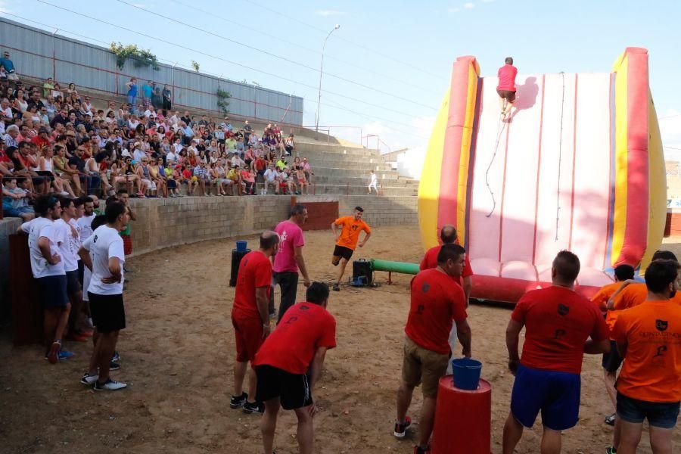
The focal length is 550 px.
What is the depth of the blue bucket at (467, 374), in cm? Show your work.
Endpoints: (466, 357), (466, 390)
Actual span ≈ 22.5 cm
Apparent span = 390 - 357 = 33 px
Distance from the camera = focal length * actual span / apparent span = 550 * 22.5 / 33 = 375.0 cm
